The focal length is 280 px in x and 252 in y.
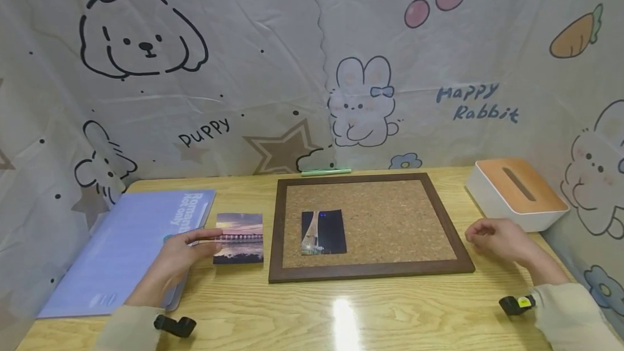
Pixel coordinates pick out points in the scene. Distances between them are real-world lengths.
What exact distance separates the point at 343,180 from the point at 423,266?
0.309 meters

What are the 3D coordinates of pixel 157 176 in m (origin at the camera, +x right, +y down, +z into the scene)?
(-0.427, 0.004, 0.788)

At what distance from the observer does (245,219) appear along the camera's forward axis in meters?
0.598

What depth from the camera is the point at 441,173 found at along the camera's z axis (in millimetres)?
744

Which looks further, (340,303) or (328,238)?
(328,238)

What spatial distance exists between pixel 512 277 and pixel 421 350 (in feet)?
0.791

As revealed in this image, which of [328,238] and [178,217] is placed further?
[178,217]

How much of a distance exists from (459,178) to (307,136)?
16.81 inches

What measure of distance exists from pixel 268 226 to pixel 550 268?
0.513 meters

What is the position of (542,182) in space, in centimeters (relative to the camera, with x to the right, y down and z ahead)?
(49.5, 1.8, 57.9)

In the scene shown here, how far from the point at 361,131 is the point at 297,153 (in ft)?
0.586

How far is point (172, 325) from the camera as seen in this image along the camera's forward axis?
0.426 meters

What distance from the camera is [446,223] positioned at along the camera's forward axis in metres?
0.614

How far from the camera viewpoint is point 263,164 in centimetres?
75.6

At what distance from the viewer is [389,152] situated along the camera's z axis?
734 millimetres

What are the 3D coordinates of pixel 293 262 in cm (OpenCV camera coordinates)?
(-3.7, 19.4, 55.6)

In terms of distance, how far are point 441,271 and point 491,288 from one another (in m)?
0.092

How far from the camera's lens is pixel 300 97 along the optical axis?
620 mm

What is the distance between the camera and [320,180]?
744 mm

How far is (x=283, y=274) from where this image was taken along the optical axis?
539 mm
